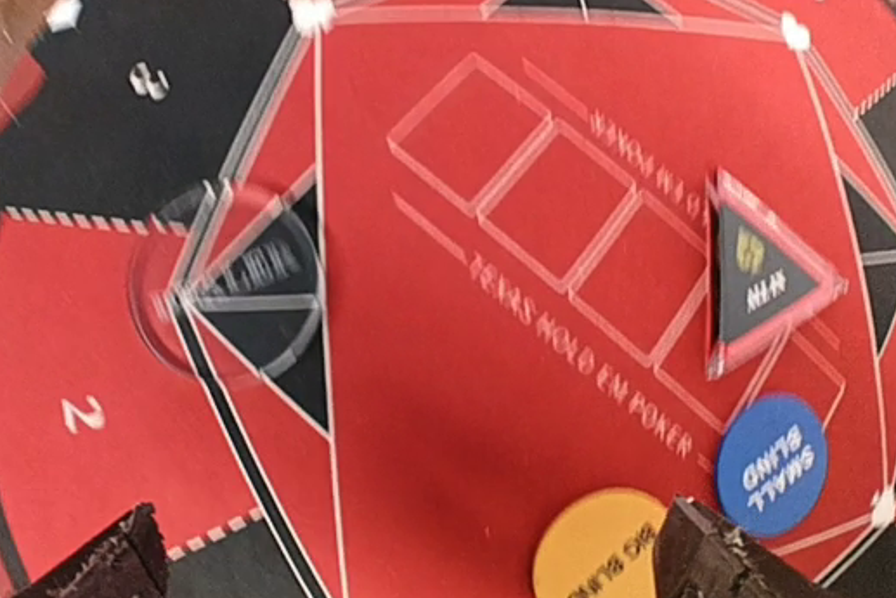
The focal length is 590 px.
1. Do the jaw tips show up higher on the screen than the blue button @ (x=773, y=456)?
No.
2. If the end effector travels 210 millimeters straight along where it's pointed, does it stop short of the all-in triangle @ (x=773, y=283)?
No
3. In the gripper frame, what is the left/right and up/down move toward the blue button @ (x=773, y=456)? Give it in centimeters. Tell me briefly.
The gripper should go 12 centimeters right and 5 centimeters down.
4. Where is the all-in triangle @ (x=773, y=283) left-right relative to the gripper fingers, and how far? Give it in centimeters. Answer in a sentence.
The side-to-side move that centers the gripper on the all-in triangle @ (x=773, y=283) is 12 centimeters right.
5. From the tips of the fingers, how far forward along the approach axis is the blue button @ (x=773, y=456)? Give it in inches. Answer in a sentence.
Ignoring sideways offset, the blue button @ (x=773, y=456) is ahead of the fingertips along the approach axis by 2 inches.
